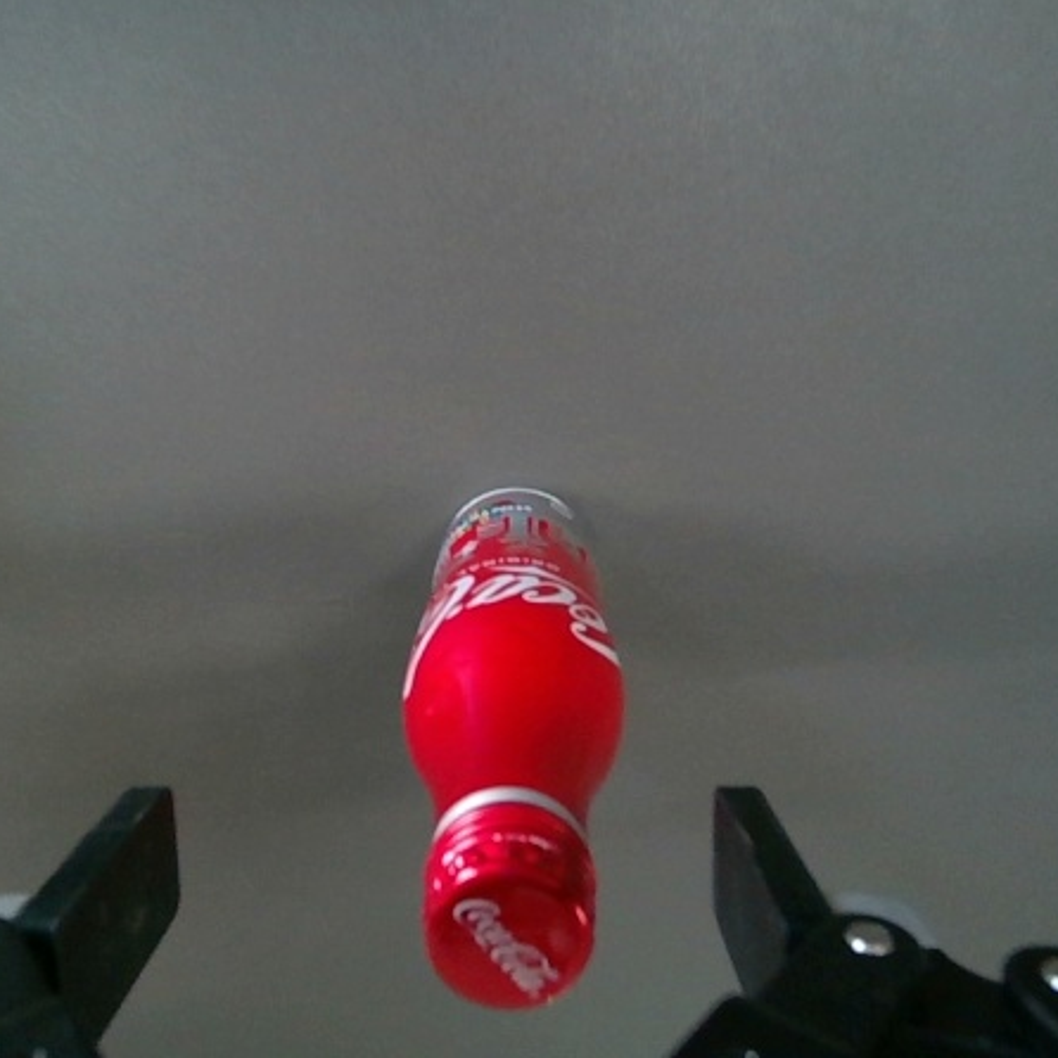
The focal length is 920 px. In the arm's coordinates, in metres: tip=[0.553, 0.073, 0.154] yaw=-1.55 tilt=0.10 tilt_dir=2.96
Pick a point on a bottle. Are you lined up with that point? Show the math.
Bottle: at (515, 703)
Where the gripper would land: (434, 804)
Gap right in the image ≈ 0.013 m
Gap up in the image ≈ 0.014 m
Image right, in the arm's axes = (cos(yaw), sin(yaw)) = (cos(-1.55), sin(-1.55)) = (0.021, -1.000)
Image up, in the arm's axes = (-sin(yaw), cos(yaw)) = (1.000, 0.021)
Move = gap right · image right + gap up · image up = 0.013 · (0.021, -1.000) + 0.014 · (1.000, 0.021) = (0.014, -0.013) m
Target = tip + move = (0.553, 0.073) + (0.014, -0.013) = (0.567, 0.060) m
Length of the move = √(0.014² + (-0.013)²) = 0.019 m
Lined up (within 0.02 m)? 0.019 < 0.02, so yes
